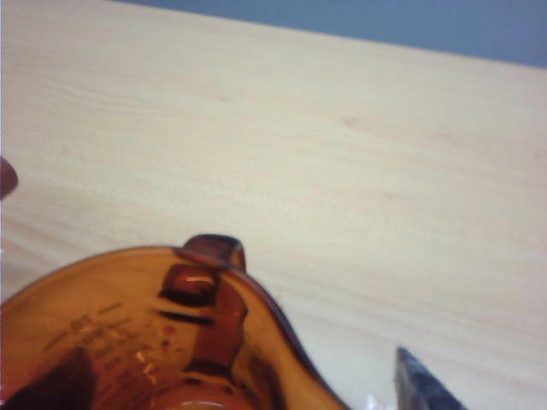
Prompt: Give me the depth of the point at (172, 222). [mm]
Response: 184 millimeters

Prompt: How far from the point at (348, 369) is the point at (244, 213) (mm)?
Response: 88 millimeters

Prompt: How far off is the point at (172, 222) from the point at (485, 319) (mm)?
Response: 141 millimeters

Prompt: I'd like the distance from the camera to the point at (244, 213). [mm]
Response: 193 millimeters

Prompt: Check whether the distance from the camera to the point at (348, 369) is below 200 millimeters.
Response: yes

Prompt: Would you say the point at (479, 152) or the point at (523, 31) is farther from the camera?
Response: the point at (523, 31)

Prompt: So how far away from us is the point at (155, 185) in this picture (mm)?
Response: 204 millimeters

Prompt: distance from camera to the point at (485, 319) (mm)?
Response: 157 millimeters

